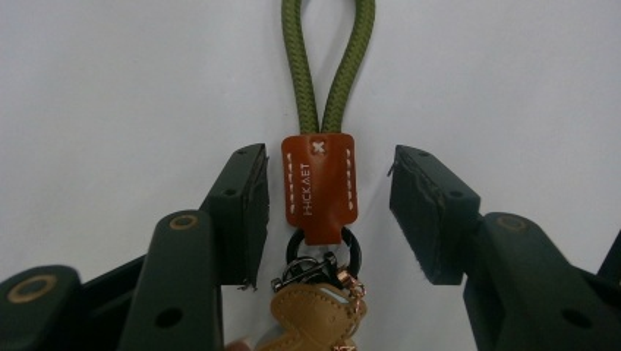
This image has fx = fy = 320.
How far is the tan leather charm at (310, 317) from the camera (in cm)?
11.6
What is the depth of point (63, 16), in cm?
10.7
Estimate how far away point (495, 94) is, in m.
0.128
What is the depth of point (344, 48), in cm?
11.9
